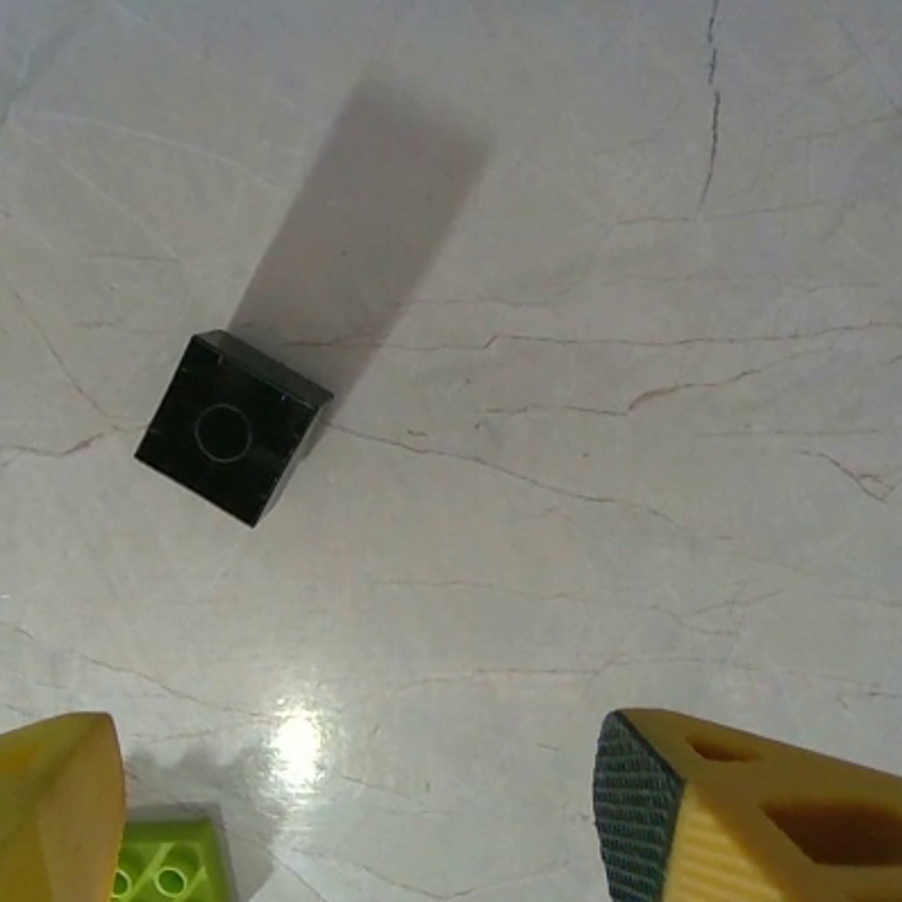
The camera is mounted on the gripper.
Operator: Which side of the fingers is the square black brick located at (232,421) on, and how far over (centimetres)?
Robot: 2.7 left
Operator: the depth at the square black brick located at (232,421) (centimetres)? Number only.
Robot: 19.6
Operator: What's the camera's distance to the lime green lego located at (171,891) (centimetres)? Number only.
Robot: 23.2
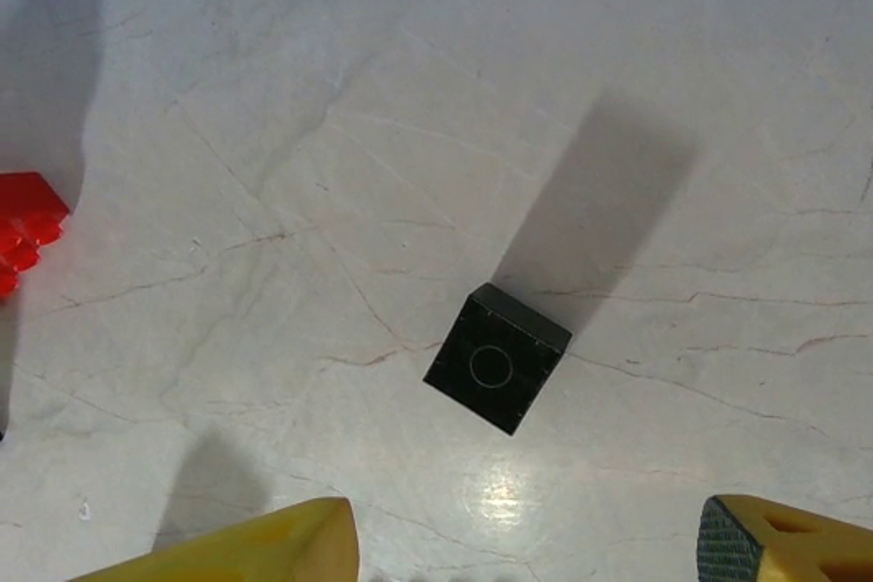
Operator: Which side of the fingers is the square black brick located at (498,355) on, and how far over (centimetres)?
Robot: 0.8 left
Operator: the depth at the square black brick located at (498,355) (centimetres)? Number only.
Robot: 18.9
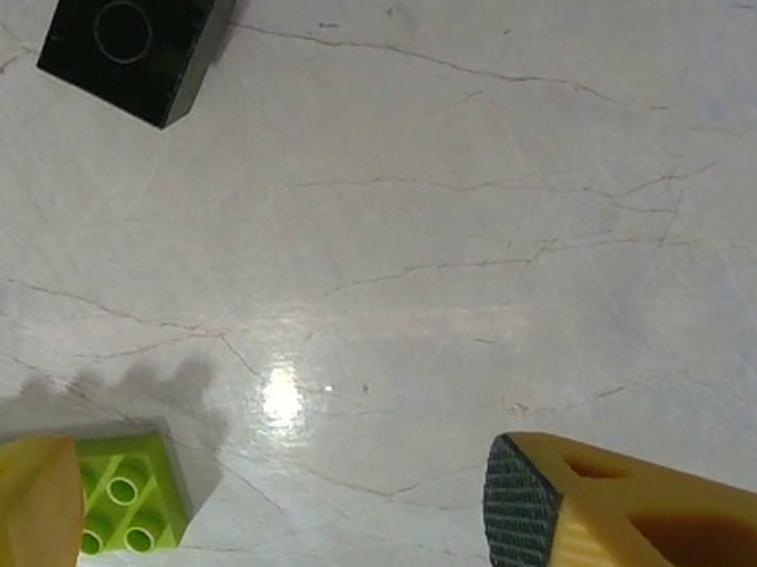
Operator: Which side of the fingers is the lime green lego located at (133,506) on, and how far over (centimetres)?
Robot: 4.0 left
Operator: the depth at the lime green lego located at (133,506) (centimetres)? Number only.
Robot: 21.5
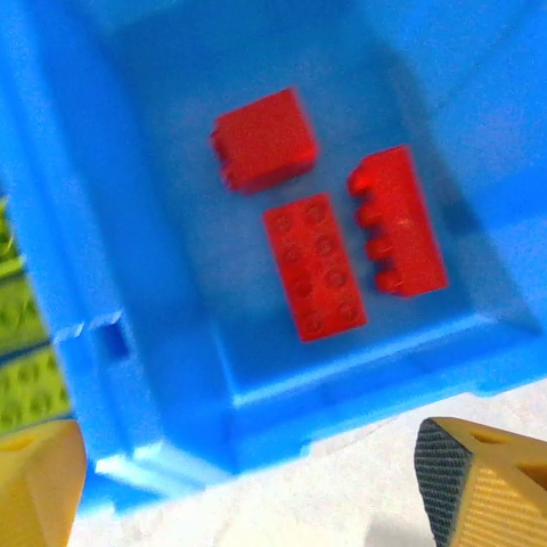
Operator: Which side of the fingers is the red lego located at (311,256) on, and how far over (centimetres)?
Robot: 2.9 right
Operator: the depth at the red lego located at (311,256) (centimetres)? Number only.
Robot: 20.6
